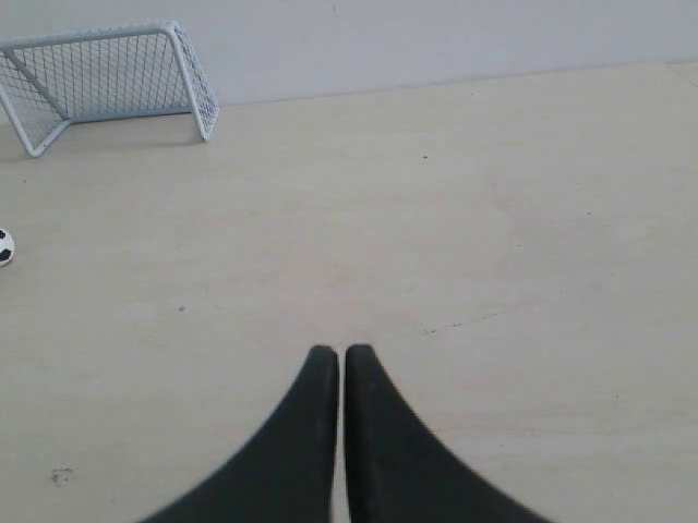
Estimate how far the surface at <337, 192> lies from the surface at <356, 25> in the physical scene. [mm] Around 228 millimetres.
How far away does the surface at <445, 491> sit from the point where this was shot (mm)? Around 65 millimetres.
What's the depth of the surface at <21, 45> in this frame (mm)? Around 527 millimetres.
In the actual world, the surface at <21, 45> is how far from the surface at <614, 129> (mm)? Around 584 millimetres.
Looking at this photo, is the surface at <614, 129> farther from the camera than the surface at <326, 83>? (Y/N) N.
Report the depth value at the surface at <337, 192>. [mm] Around 494 millimetres.
